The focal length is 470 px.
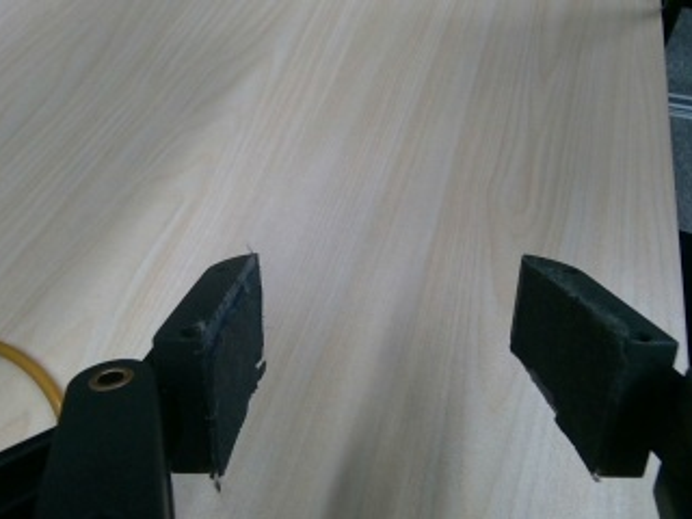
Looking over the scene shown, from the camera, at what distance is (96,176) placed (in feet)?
0.816

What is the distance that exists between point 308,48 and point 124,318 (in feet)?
0.670

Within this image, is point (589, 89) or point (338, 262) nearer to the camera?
point (338, 262)

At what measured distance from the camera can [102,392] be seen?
65mm

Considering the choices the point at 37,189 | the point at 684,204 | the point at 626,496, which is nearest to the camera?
the point at 626,496

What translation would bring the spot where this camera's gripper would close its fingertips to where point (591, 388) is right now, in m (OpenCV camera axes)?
(0.031, 0.014, -0.035)

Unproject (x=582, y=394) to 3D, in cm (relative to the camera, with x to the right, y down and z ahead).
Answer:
(4.1, 2.3, 8.0)

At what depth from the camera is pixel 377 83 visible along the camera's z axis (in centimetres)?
28.1

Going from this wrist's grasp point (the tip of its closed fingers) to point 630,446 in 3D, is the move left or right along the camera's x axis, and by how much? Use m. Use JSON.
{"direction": "right", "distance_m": 0.035}

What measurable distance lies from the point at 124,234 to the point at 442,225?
15.2 centimetres

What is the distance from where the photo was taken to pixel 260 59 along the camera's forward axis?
0.300 m

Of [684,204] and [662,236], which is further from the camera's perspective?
[684,204]

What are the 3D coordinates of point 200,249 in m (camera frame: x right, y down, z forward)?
(-0.068, -0.005, 0.220)

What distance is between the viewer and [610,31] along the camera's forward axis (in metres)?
0.300

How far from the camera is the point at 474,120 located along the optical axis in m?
0.260

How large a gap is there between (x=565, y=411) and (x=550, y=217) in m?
0.155

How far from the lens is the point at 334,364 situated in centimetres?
18.7

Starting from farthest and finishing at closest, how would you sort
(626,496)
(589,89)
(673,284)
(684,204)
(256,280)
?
(684,204) > (589,89) > (673,284) > (626,496) > (256,280)

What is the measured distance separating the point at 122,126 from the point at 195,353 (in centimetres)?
24.2

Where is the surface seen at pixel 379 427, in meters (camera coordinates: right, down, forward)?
(0.012, 0.062, 0.173)

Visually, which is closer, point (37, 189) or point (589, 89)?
point (37, 189)

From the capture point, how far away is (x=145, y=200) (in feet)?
0.781

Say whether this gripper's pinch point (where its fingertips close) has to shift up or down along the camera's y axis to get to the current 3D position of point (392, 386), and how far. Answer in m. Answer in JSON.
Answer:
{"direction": "down", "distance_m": 0.041}

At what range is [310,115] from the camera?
268 mm

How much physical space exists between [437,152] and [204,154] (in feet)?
0.411

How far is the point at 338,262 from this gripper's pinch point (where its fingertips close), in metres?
0.100

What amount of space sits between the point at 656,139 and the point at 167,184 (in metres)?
0.258
